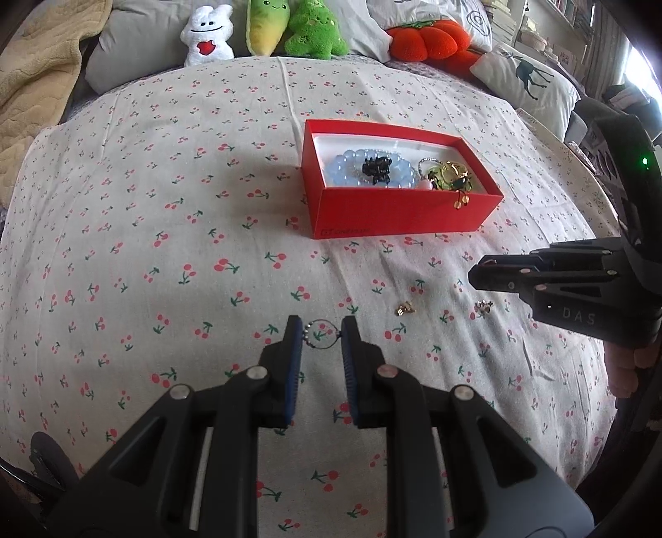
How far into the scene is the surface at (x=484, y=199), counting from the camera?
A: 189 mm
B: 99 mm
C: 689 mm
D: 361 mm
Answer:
A: 189 mm
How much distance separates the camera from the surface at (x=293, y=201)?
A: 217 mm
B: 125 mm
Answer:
A: 217 mm
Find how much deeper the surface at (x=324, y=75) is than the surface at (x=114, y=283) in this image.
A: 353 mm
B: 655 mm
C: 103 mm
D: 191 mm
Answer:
D: 191 mm
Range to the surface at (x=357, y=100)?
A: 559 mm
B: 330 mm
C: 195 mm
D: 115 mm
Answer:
B: 330 mm
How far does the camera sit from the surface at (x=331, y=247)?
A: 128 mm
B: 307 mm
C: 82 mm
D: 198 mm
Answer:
D: 198 mm
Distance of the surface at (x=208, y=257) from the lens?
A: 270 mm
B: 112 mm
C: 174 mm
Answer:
C: 174 mm
